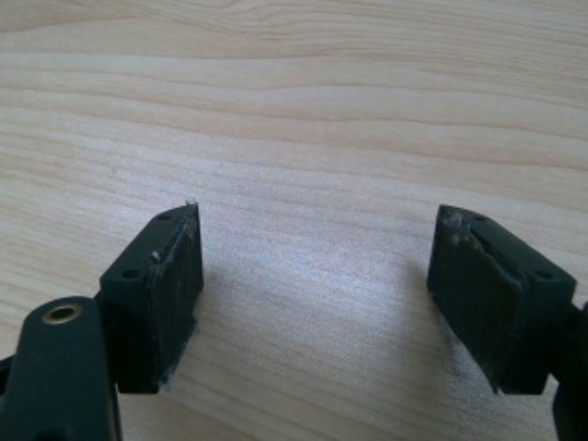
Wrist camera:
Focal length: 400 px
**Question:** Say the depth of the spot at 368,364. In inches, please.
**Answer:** 3.8 inches.

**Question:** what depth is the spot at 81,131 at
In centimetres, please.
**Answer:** 13.0 centimetres.

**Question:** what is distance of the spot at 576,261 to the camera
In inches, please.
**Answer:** 4.3 inches.

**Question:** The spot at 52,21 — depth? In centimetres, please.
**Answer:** 15.7 centimetres.

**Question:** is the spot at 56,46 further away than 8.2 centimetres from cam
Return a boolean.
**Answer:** True

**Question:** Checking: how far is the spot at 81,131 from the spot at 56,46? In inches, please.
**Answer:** 1.8 inches.

